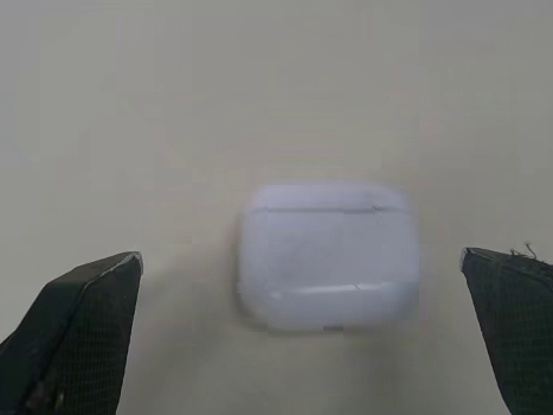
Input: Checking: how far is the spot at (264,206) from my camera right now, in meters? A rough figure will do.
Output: It's 0.12 meters away.
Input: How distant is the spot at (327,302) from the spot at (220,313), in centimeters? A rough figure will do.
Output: Straight line: 3 centimeters.
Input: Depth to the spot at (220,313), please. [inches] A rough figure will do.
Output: 5 inches.
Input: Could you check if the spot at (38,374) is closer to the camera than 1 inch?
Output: no
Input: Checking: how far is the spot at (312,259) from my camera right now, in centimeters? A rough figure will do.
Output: 11 centimeters or so.
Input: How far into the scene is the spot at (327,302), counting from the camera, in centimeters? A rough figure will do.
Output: The depth is 11 centimeters.
